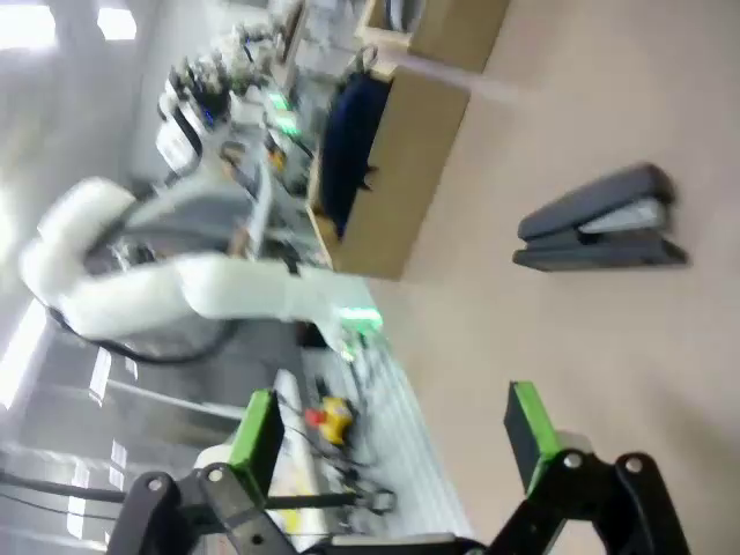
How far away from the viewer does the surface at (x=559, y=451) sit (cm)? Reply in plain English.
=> The surface at (x=559, y=451) lies at roughly 9.6 cm from the camera.
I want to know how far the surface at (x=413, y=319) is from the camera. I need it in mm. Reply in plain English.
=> Along the camera's viewing axis, the surface at (x=413, y=319) is 455 mm out.
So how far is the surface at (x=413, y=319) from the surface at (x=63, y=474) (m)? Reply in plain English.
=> From the surface at (x=413, y=319) to the surface at (x=63, y=474) it is 3.141 m.
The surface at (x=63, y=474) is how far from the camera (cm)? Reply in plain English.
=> From the viewpoint of this photo, the surface at (x=63, y=474) is 220.0 cm away.
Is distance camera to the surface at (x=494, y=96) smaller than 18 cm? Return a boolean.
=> False
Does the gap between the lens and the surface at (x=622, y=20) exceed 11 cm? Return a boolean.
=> True
